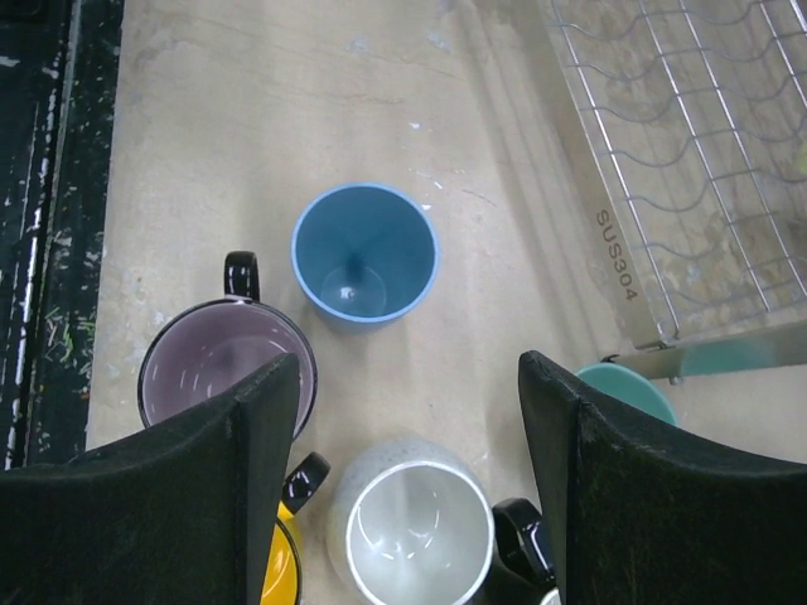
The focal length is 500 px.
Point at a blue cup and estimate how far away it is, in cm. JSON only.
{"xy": [366, 251], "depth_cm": 34.8}
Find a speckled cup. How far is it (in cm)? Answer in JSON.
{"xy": [410, 517], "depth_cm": 33.6}
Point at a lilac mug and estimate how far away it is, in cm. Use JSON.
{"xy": [222, 339], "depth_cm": 29.6}
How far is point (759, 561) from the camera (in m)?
0.051
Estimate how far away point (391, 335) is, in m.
0.361
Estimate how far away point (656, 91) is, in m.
0.455
